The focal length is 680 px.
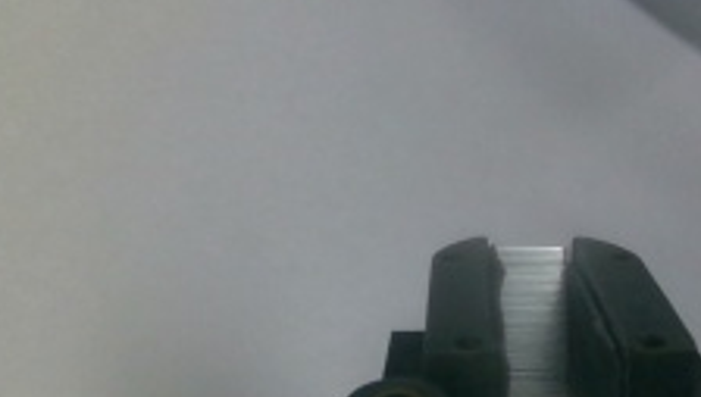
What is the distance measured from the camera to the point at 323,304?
155 mm

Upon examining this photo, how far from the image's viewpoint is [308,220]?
167mm

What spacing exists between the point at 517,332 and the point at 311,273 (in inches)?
2.90

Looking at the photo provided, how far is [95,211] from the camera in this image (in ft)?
0.60

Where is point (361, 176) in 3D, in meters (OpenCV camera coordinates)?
(0.003, -0.005, 0.169)

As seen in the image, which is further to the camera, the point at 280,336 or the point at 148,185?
the point at 148,185

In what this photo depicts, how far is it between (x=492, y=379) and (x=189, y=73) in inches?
5.85

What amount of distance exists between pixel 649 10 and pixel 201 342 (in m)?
0.14

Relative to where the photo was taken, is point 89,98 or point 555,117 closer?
point 555,117

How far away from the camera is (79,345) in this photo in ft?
0.54

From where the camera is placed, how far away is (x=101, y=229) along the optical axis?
0.18 metres

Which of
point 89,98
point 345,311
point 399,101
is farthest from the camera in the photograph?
point 89,98

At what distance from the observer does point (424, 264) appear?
154 mm

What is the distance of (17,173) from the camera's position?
0.637ft

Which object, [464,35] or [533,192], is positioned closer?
[533,192]

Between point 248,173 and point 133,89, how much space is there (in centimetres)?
4.6

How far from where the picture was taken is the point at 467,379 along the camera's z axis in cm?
7.2

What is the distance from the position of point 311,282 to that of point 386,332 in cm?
2.2

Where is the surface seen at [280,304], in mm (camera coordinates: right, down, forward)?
(-15, 24, 158)

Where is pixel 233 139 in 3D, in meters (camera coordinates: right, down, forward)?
(-0.029, -0.015, 0.184)

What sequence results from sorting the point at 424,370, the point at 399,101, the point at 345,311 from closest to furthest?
the point at 424,370 < the point at 345,311 < the point at 399,101

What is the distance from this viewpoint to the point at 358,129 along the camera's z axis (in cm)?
17.6

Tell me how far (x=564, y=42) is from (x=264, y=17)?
0.08m
